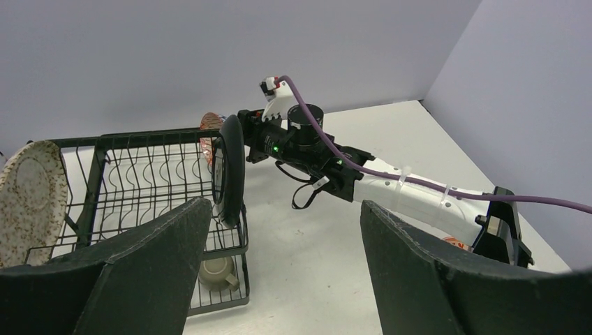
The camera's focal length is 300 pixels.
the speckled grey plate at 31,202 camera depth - 0.349m
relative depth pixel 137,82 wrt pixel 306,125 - 0.165m
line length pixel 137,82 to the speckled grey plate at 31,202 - 0.370m
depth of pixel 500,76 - 0.813m
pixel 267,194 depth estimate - 0.716m
